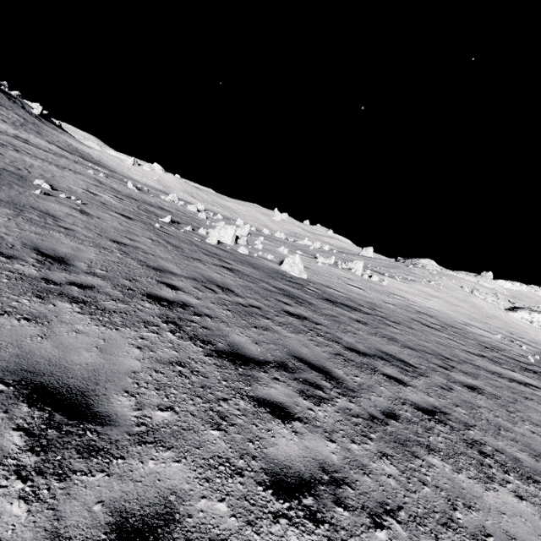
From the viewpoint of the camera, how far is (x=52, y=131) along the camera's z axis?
71875 millimetres

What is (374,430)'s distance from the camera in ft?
13.2

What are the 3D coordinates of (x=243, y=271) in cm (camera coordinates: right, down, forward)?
(-119, 6, 1174)

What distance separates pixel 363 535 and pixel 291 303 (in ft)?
24.3

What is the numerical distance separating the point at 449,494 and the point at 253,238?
2785 centimetres

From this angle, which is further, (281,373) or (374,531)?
(281,373)

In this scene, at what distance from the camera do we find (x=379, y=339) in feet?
31.5

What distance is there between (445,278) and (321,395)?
54.7 metres

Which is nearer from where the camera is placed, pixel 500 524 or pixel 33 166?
pixel 500 524

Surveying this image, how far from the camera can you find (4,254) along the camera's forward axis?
475 centimetres

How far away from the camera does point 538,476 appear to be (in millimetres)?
4633

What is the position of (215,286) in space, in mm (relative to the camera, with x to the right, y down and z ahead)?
(-1638, 463, 8000)

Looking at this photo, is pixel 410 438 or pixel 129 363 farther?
pixel 410 438

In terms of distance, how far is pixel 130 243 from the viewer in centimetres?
887

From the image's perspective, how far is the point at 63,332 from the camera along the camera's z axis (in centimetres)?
340

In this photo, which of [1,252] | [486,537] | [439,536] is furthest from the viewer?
[1,252]

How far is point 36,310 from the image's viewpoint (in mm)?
3607

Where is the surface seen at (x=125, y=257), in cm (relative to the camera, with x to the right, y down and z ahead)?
(-391, -35, 729)

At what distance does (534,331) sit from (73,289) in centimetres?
5276

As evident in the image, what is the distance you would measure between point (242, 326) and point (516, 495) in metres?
4.98

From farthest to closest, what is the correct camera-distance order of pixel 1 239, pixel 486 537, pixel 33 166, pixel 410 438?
pixel 33 166 → pixel 1 239 → pixel 410 438 → pixel 486 537

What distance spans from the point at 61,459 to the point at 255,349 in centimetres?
329

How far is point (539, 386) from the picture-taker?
39.6ft
